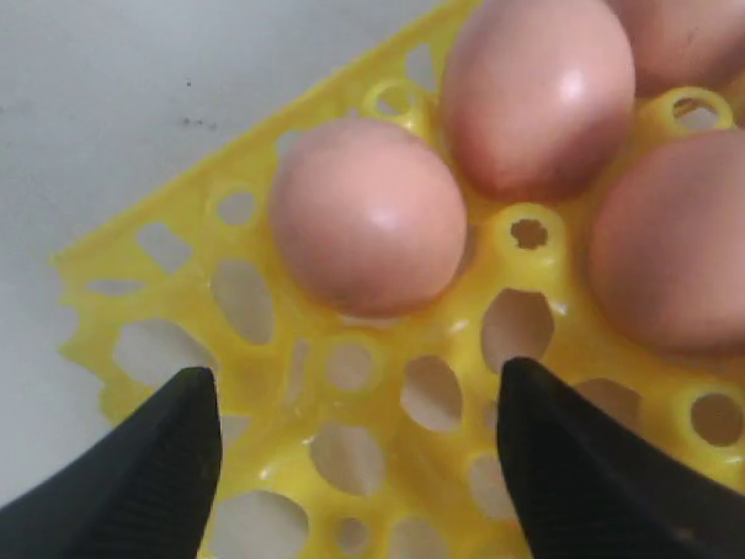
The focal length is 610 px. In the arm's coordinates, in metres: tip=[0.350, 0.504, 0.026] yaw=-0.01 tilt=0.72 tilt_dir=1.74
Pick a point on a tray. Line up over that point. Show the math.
Tray: pixel (326, 462)
Going straight down, the gripper lands at: (378, 423)
Gap right in the image ≈ -0.013 m
Gap up in the image ≈ -0.010 m
Image right, in the arm's axes = (cos(yaw), sin(yaw)) = (cos(-0.01), sin(-0.01)) = (1.000, -0.010)
Image up, in the arm's axes = (-sin(yaw), cos(yaw)) = (0.010, 1.000)
Move = gap right × image right + gap up × image up = -0.013 × (1.000, -0.010) + (-0.010) × (0.010, 1.000) = (-0.013, -0.010) m
Goal = tip + move = (0.350, 0.504) + (-0.013, -0.010) = (0.337, 0.494) m
Length of the move = √((-0.013)² + (-0.010)²) = 0.016 m
Lined up before the move (within 0.02 m)? 0.016 < 0.02, so yes
